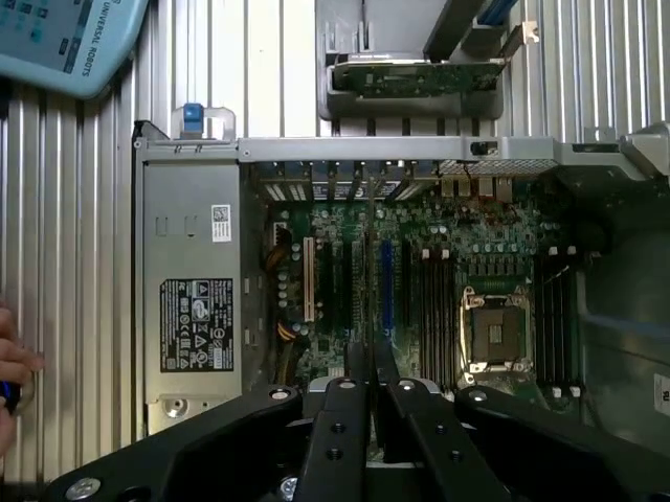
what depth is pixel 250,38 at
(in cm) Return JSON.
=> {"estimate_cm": 45.6}
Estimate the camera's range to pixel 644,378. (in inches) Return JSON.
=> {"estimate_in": 13.8}
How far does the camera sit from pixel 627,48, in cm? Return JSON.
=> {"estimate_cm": 47.6}
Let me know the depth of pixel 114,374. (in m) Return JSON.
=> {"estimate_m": 0.443}
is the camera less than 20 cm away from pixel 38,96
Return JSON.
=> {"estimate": false}
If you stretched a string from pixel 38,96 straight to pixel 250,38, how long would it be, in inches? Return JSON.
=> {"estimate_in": 9.6}
